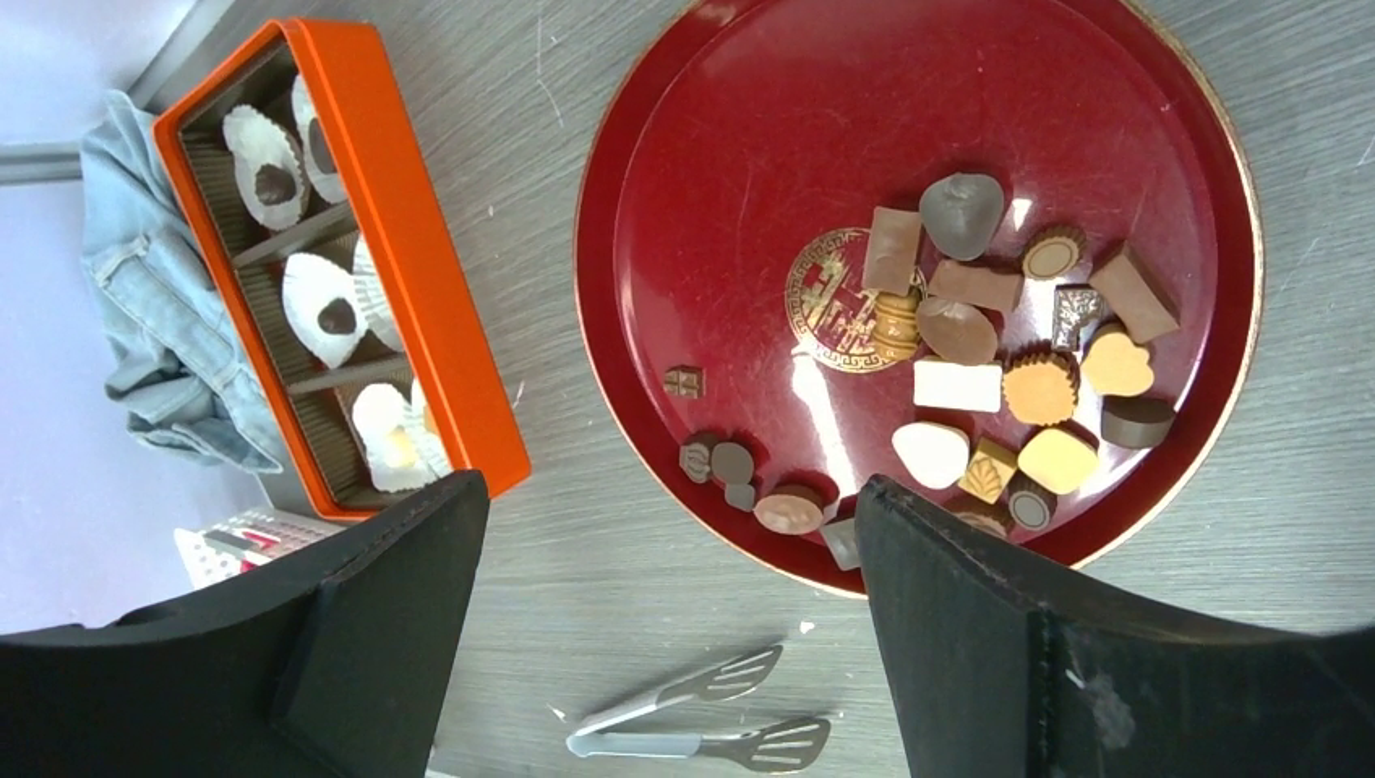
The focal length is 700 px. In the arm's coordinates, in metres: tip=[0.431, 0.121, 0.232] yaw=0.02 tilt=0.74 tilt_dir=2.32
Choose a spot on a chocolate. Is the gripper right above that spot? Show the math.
Chocolate: pixel (957, 328)
Spot straight below the gripper: (906, 308)
Error right in the picture ≈ 0.023 m
Error up in the picture ≈ -0.005 m
Picture right, in the arm's axes = (cos(yaw), sin(yaw)) = (cos(0.02), sin(0.02)) = (1.000, 0.020)
Picture up, in the arm's axes = (-sin(yaw), cos(yaw)) = (-0.020, 1.000)
Move = error right · picture right + error up · picture up = 0.023 · (1.000, 0.020) + (-0.005) · (-0.020, 1.000) = (0.023, -0.005) m
Goal = tip + move = (0.431, 0.121) + (0.023, -0.005) = (0.454, 0.116) m
Length of the move = √(0.023² + (-0.005)²) = 0.024 m
Lined up (within 0.02 m)? 0.024 ≥ 0.02, so no
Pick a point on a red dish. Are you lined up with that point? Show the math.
Red dish: pixel (800, 106)
Spot straight below the gripper: (906, 308)
Error right in the picture ≈ -0.059 m
Error up in the picture ≈ 0.084 m
Picture right, in the arm's axes = (cos(yaw), sin(yaw)) = (cos(0.02), sin(0.02)) = (1.000, 0.020)
Picture up, in the arm's axes = (-sin(yaw), cos(yaw)) = (-0.020, 1.000)
Move = error right · picture right + error up · picture up = -0.059 · (1.000, 0.020) + 0.084 · (-0.020, 1.000) = (-0.061, 0.083) m
Goal = tip + move = (0.431, 0.121) + (-0.061, 0.083) = (0.370, 0.204) m
Length of the move = √((-0.061)² + 0.083²) = 0.103 m
Lined up (within 0.02 m)? 0.103 ≥ 0.02, so no
